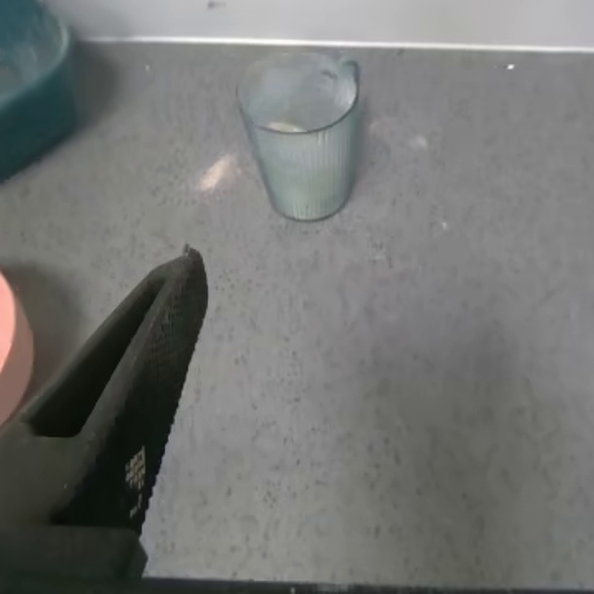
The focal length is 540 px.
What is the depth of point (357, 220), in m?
0.45
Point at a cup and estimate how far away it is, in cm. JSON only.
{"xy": [299, 88], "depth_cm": 39.1}
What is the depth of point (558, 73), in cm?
52.8
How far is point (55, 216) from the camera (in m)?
0.45
